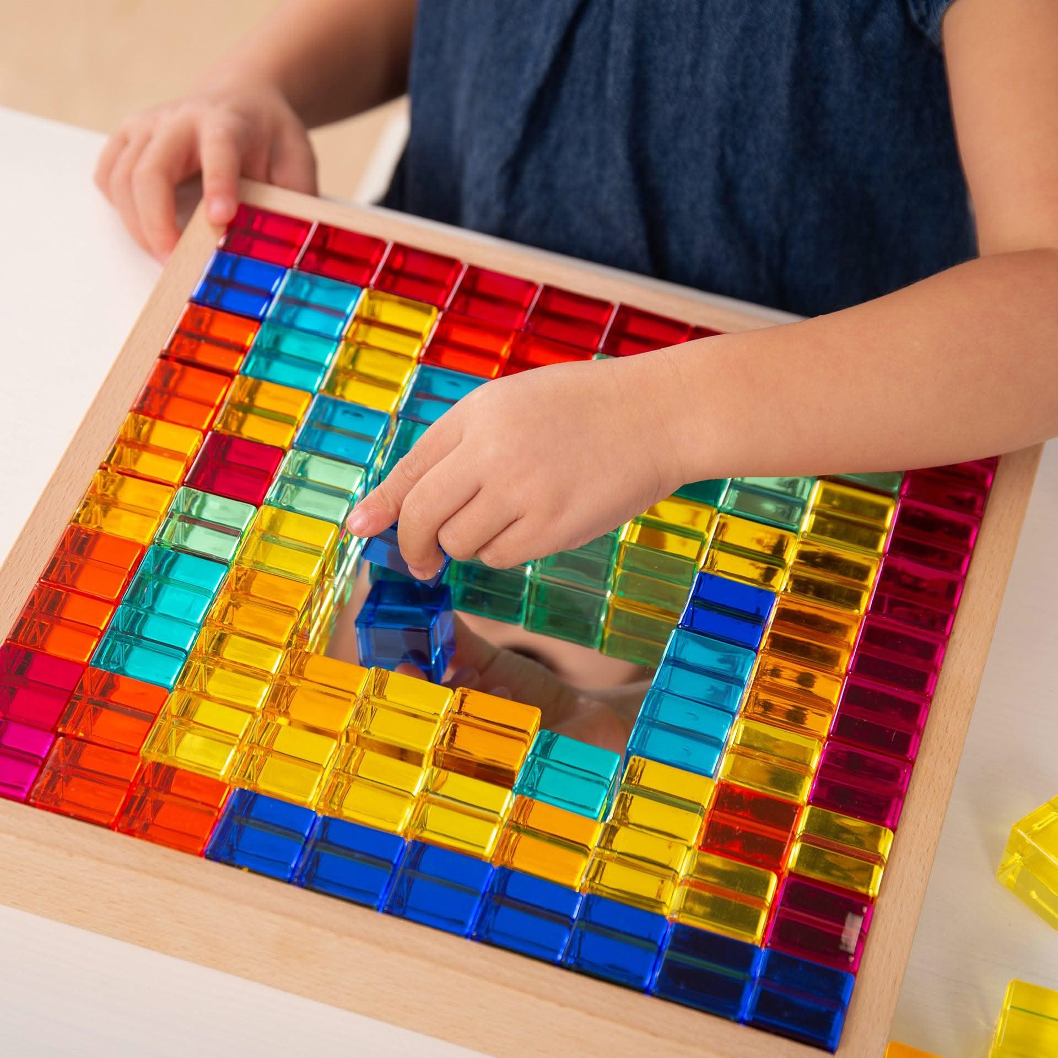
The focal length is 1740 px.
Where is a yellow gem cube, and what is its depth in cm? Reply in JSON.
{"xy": [725, 896], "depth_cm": 45.3}
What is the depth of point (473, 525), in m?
0.504
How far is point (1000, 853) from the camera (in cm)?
50.1
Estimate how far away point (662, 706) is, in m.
0.482
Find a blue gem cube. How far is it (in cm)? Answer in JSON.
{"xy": [708, 971], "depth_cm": 44.4}
